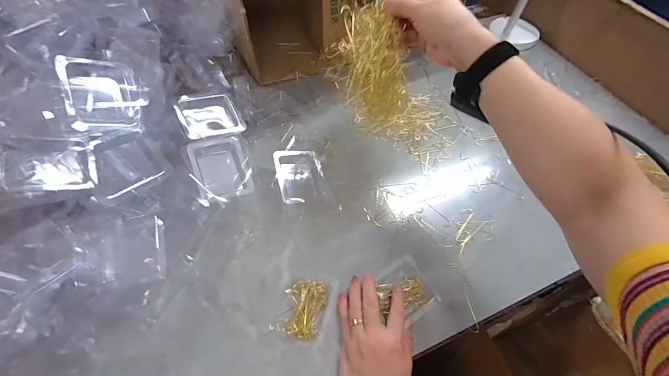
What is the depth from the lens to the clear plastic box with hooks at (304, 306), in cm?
42.5
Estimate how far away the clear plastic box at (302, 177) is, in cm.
51.4
